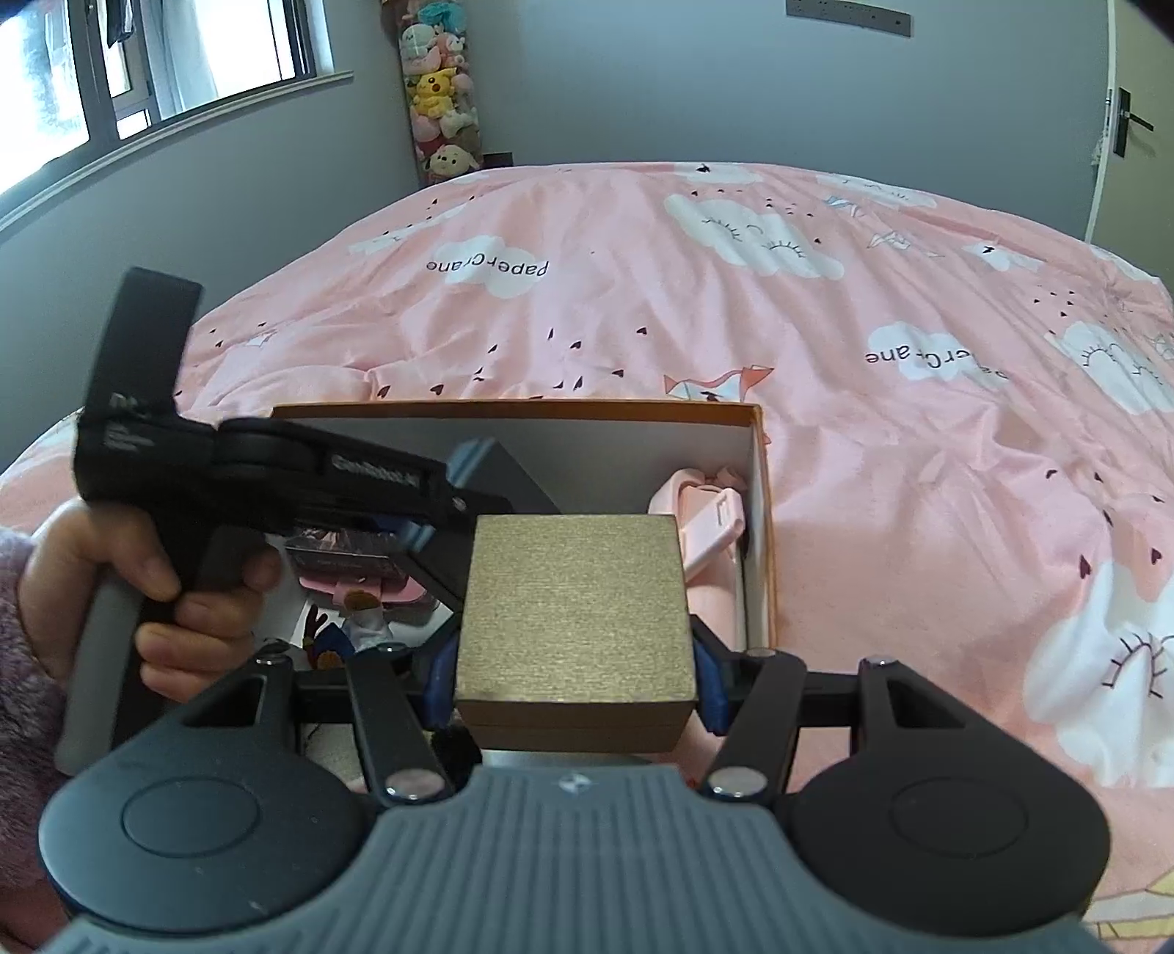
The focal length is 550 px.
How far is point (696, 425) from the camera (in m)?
0.271
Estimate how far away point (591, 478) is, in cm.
31.5
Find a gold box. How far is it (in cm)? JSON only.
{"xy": [577, 624], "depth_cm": 11.6}
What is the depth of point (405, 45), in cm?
144.3
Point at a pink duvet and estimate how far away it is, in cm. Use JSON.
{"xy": [734, 293], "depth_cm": 52.9}
